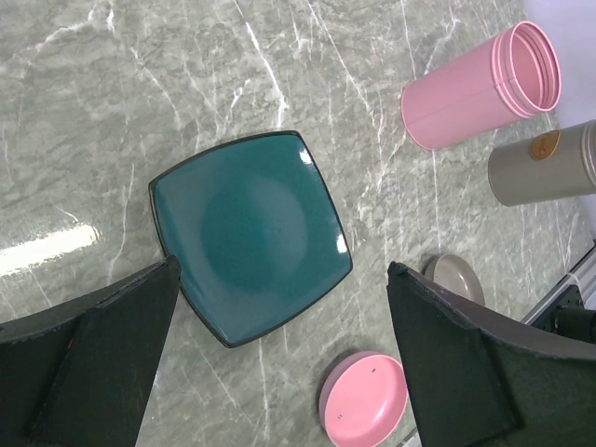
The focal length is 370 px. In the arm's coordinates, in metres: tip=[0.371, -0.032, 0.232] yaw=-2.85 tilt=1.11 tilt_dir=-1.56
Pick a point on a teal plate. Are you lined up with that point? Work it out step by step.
Teal plate: at (245, 213)
Spot straight below the gripper: (176, 276)
Error right in the picture ~ 0.059 m
Error up in the picture ~ 0.063 m
Picture right, in the arm's axes = (cos(yaw), sin(yaw)) = (cos(-2.85), sin(-2.85)) = (-0.958, -0.287)
Picture up, in the arm's axes = (-sin(yaw), cos(yaw)) = (0.287, -0.958)
Move = error right * picture right + error up * picture up = 0.059 * (-0.958, -0.287) + 0.063 * (0.287, -0.958) = (-0.038, -0.077) m
New position = tip + move = (0.371, -0.032) + (-0.038, -0.077) = (0.333, -0.109) m
Length of the move = sqrt((-0.038)**2 + (-0.077)**2) = 0.086 m
Lined up (within 0.02 m)? 0.086 >= 0.02, so no
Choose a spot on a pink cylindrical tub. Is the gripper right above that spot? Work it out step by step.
Pink cylindrical tub: at (504, 83)
Spot straight below the gripper: (176, 276)
Error right in the picture ~ 0.302 m
Error up in the picture ~ 0.212 m
Picture right, in the arm's axes = (cos(yaw), sin(yaw)) = (cos(-2.85), sin(-2.85)) = (-0.958, -0.287)
Picture up, in the arm's axes = (-sin(yaw), cos(yaw)) = (0.287, -0.958)
Move = error right * picture right + error up * picture up = 0.302 * (-0.958, -0.287) + 0.212 * (0.287, -0.958) = (-0.228, -0.290) m
New position = tip + move = (0.371, -0.032) + (-0.228, -0.290) = (0.143, -0.322) m
Length of the move = sqrt((-0.228)**2 + (-0.290)**2) = 0.369 m
Lined up (within 0.02 m)? 0.369 >= 0.02, so no
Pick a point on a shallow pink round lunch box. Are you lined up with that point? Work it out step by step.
Shallow pink round lunch box: at (363, 400)
Spot straight below the gripper: (176, 276)
Error right in the picture ~ 0.222 m
Error up in the picture ~ -0.140 m
Picture right, in the arm's axes = (cos(yaw), sin(yaw)) = (cos(-2.85), sin(-2.85)) = (-0.958, -0.287)
Picture up, in the arm's axes = (-sin(yaw), cos(yaw)) = (0.287, -0.958)
Move = error right * picture right + error up * picture up = 0.222 * (-0.958, -0.287) + (-0.140) * (0.287, -0.958) = (-0.253, 0.070) m
New position = tip + move = (0.371, -0.032) + (-0.253, 0.070) = (0.118, 0.038) m
Length of the move = sqrt((-0.253)**2 + 0.070**2) = 0.263 m
Lined up (within 0.02 m)? 0.263 >= 0.02, so no
